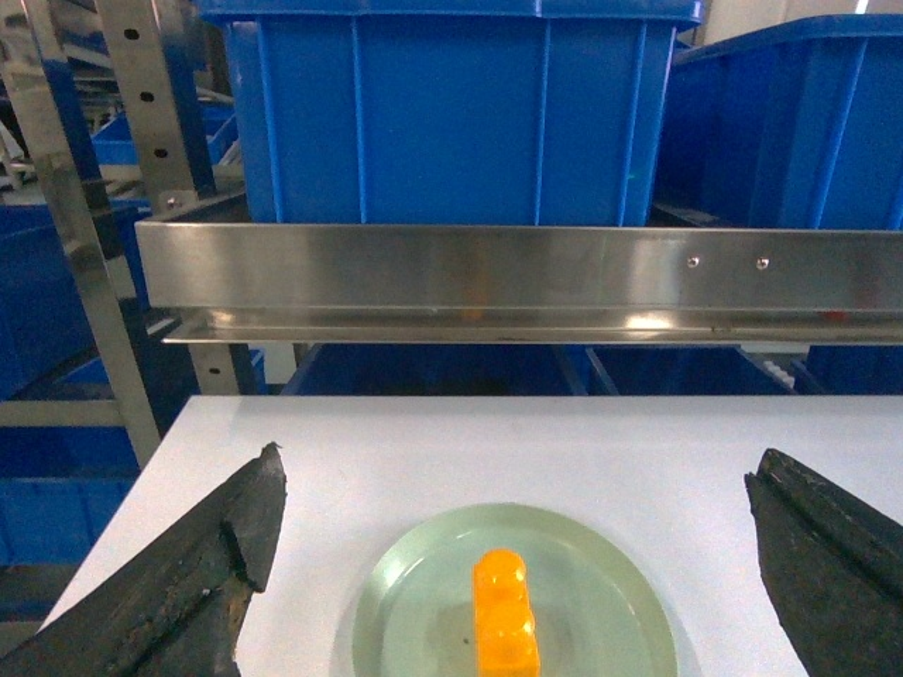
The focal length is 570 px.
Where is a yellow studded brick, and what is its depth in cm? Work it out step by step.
Pixel: (507, 614)
Edges: (472, 615), (533, 611)
Size in the image = √((533 − 472)² + (615 − 611)²) = 61 px
Physical size ≈ 3.2 cm
Depth = focal length × physical size ÷ size in the image = 570 × 3.2 ÷ 61 = 29.9 cm
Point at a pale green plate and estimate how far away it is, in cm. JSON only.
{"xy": [411, 594], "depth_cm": 35.6}
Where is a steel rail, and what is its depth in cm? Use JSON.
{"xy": [522, 282], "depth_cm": 44.7}
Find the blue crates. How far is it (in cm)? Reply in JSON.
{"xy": [445, 119], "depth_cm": 40.7}
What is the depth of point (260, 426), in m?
0.509
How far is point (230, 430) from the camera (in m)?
0.505
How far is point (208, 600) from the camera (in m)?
0.078
